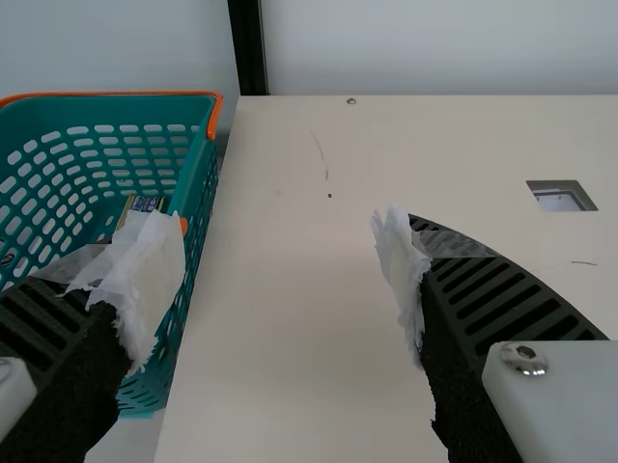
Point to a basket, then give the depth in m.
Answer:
[200, 193], 0.365 m

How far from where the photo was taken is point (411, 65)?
0.57 meters

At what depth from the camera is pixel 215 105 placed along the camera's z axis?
429mm

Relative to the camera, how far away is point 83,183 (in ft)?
1.80

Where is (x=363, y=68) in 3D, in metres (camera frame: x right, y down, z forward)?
(0.084, -0.241, 0.578)

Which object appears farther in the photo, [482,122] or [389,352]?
[482,122]

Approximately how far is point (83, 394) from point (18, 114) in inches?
20.54

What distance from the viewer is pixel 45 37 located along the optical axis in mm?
556

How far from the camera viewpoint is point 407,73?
0.58 metres

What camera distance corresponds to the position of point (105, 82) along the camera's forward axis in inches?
23.71

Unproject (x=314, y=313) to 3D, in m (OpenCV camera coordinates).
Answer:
(0.005, 0.076, 0.328)

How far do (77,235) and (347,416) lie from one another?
464 millimetres

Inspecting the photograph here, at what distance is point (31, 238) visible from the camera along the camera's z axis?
464 millimetres

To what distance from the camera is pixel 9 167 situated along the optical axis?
17.50 inches

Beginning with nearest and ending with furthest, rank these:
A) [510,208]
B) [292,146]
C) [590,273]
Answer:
[590,273], [510,208], [292,146]

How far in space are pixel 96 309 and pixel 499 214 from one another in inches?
16.01

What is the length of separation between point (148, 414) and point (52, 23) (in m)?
0.56

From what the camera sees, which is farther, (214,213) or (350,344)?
(214,213)
